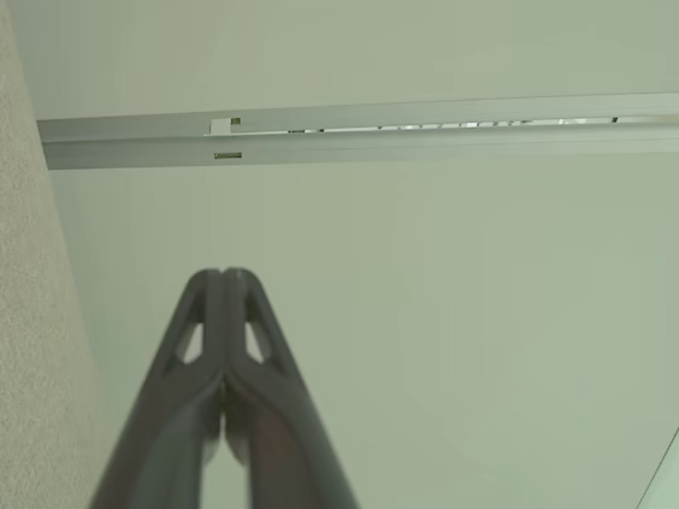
Is the spot at (550, 389) more distant from the camera than 40 cm? -> Yes
How far back from the lens is the spot at (446, 30), in centimetres? Digits only. -> 67.5
I'm checking: the spot at (179, 212) further than 30 cm from the camera? -> Yes
What's the distance from my viewpoint to the spot at (74, 58), in centimetres? Digits only. -> 62.7
Guess how far the spot at (432, 42) is from the lens. (in centimetres) Digits only. -> 68.0
How far from the camera would you say the spot at (377, 323) is, in centimetres? Digits only. -> 90.2
